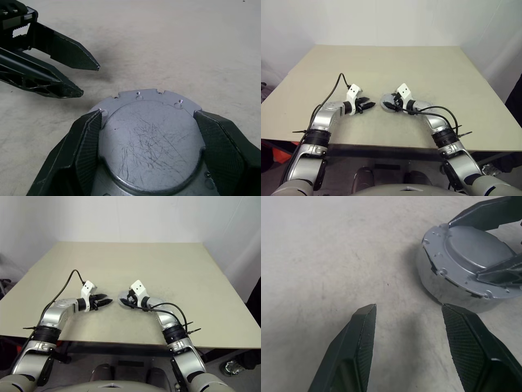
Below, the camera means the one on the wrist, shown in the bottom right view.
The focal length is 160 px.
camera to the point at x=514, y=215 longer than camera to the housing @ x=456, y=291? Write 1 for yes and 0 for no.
1
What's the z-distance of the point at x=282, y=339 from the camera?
Its depth is about 11.1 cm.
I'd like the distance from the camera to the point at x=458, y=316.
I'd estimate 8.0 cm.
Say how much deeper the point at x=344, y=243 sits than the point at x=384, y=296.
Around 2.8 cm, I think.
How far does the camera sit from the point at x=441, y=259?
Estimated at 12.5 cm.
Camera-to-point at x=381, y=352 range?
I'd estimate 11.1 cm.
